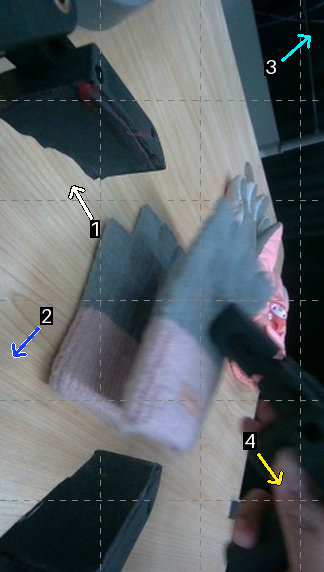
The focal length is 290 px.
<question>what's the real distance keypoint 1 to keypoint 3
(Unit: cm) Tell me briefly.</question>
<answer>The distance from keypoint 1 to keypoint 3 is 167.2 cm.</answer>
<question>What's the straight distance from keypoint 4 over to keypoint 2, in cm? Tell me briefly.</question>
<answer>In the real scene, keypoint 4 and keypoint 2 are separated by 14.5 cm, point to point.</answer>
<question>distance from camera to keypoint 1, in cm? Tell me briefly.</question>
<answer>Keypoint 1 sits 18.0 cm from the camera.</answer>
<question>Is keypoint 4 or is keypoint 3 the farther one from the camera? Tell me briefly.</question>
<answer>Of keypoint 4 and keypoint 3, the more distant from the viewpoint is keypoint 3.</answer>
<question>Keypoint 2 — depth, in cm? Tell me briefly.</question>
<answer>From the lens, keypoint 2 is about 14.7 cm away.</answer>
